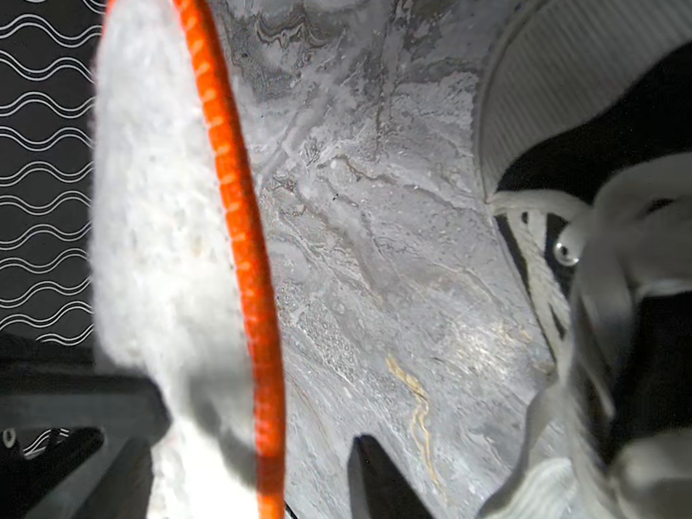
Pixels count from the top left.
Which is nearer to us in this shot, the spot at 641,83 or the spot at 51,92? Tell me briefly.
The closer one is the spot at 641,83.
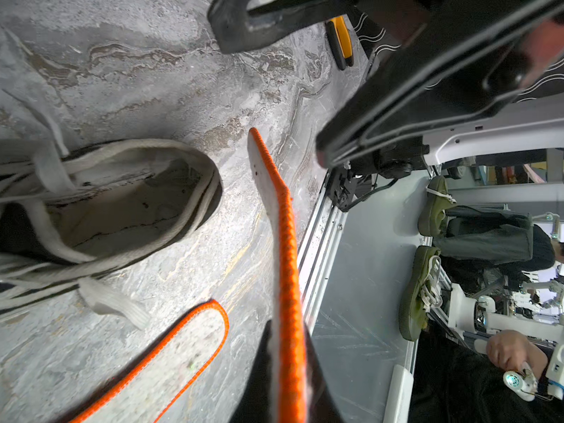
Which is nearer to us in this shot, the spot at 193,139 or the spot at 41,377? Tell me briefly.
The closer one is the spot at 41,377.
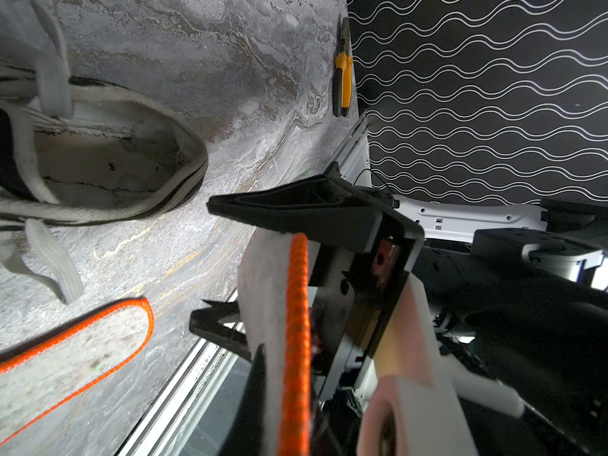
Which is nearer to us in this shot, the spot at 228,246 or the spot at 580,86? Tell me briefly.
The closer one is the spot at 228,246.
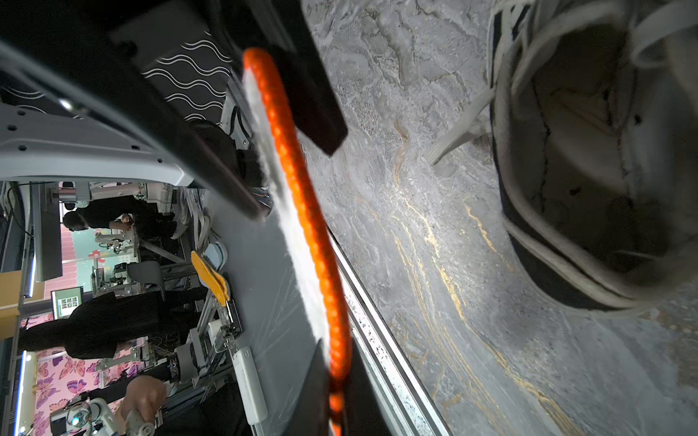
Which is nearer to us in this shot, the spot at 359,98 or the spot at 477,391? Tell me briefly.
The closer one is the spot at 477,391.
